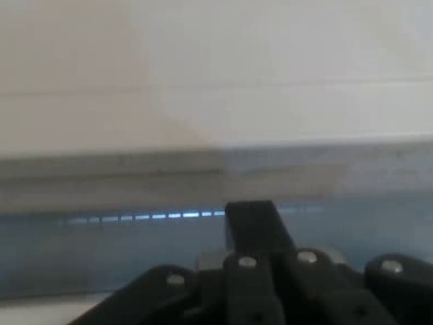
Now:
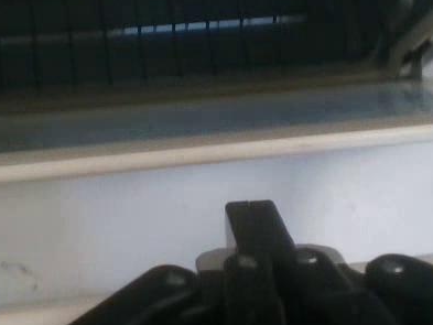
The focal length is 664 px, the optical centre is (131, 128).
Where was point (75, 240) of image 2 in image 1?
out of view
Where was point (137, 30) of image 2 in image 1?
[163, 218]
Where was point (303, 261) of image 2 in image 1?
on the gripper
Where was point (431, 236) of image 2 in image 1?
out of view
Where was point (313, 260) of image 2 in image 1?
on the gripper
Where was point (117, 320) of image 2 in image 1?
on the gripper
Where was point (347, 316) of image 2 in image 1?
on the gripper
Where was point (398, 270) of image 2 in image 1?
on the gripper
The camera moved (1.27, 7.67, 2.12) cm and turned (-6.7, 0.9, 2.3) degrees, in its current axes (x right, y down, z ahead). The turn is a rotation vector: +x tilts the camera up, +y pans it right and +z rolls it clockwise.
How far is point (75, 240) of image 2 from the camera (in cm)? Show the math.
Match in image 1: out of view, so can't triangulate
Depth by eye ≈ 43.0 cm
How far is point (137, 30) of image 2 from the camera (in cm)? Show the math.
Match in image 1: (163, 218)
Lens distortion: small
With the camera's turn undone = (163, 218) rotated by (6.7, -0.9, -2.3) degrees = (154, 139)
Disparity in y = 139 − 30 = 109 px
Pixels from centre = 139 − 128 = 11 px
Depth = (focal length × move down − pixels from centre × move ahead) / disparity = (664 × 7.67 − 11 × 2.12) / 109 = (5092.88 − 23.32) / 109 = 5069.56 / 109 = 46.5 cm
